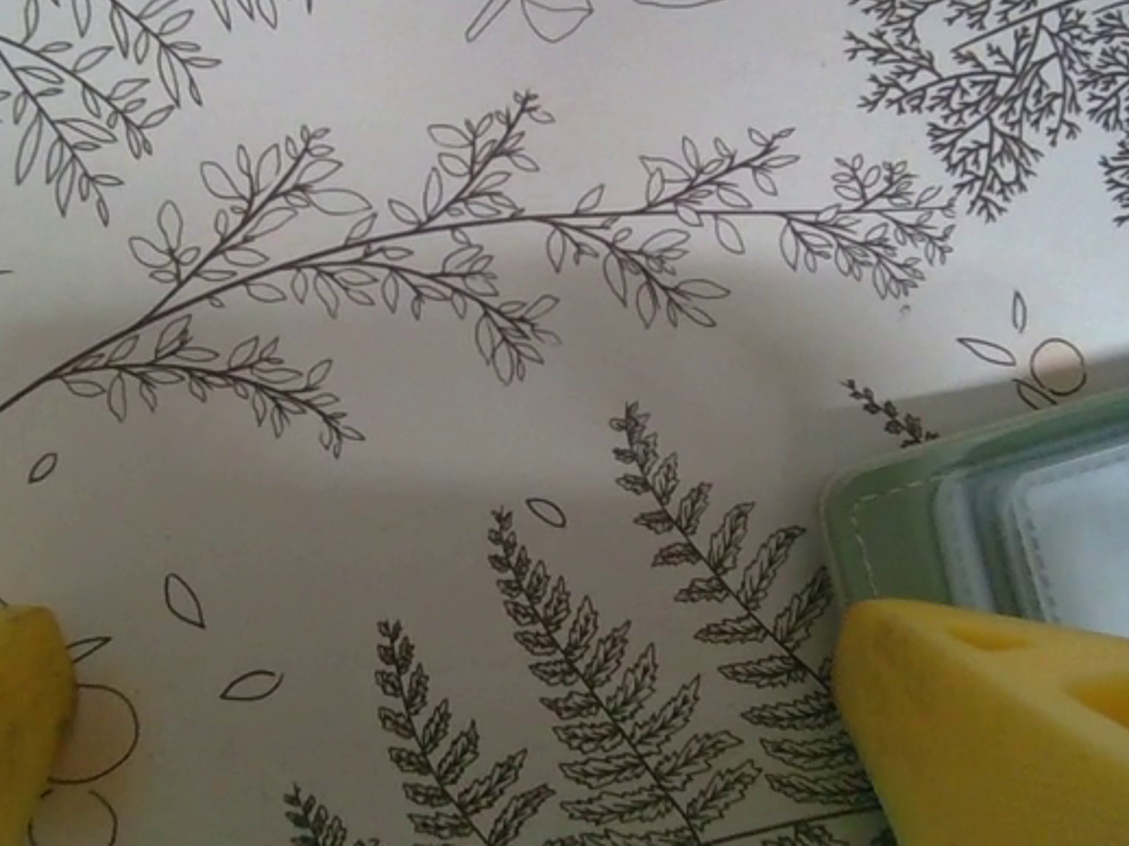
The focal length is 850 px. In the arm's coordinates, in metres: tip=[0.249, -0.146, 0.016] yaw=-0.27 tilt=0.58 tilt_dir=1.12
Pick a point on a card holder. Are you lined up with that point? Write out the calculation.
Card holder: pixel (990, 498)
Going straight down, the gripper lands at: (474, 625)
Error right in the picture ≈ 0.055 m
Error up in the picture ≈ 0.014 m
Picture right, in the arm's axes = (cos(yaw), sin(yaw)) = (cos(-0.27), sin(-0.27)) = (0.964, -0.267)
Picture up, in the arm's axes = (-sin(yaw), cos(yaw)) = (0.267, 0.964)
Move = error right × picture right + error up × picture up = 0.055 × (0.964, -0.267) + 0.014 × (0.267, 0.964) = (0.057, -0.001) m
Goal = tip + move = (0.249, -0.146) + (0.057, -0.001) = (0.306, -0.147) m
Length of the move = √(0.057² + (-0.001)²) = 0.057 m
Lined up (within 0.02 m)? 0.057 ≥ 0.02, so no
